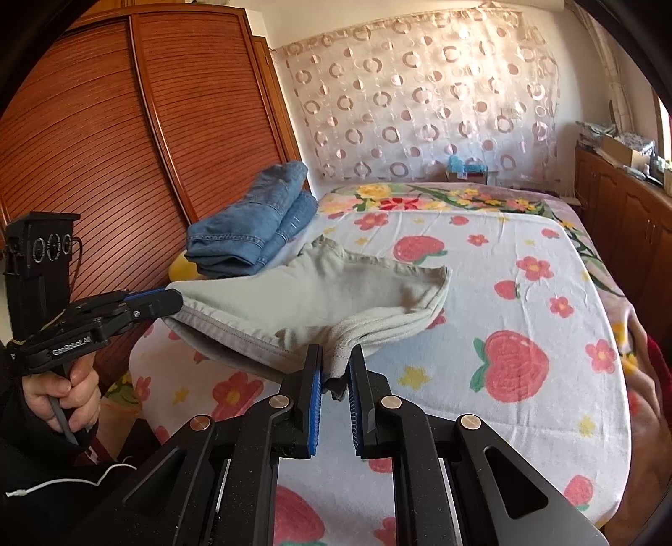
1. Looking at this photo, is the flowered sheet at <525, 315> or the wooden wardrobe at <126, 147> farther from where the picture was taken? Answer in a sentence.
The wooden wardrobe is the more distant one.
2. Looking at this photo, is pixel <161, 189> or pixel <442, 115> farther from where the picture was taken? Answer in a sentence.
Pixel <442, 115> is the more distant one.
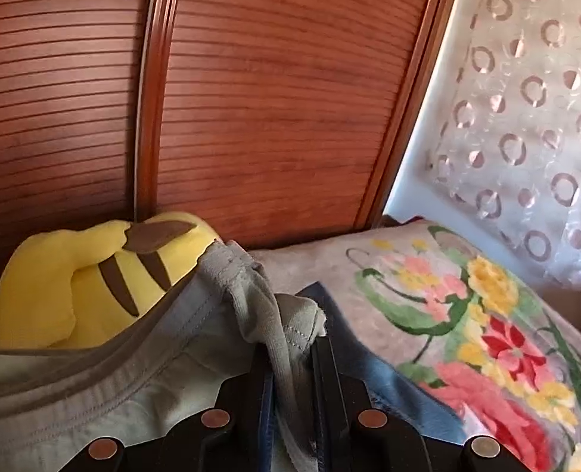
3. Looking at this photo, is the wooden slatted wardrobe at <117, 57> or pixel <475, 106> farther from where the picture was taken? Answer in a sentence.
Pixel <475, 106> is the more distant one.
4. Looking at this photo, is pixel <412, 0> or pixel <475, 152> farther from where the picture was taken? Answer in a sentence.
Pixel <475, 152> is the more distant one.
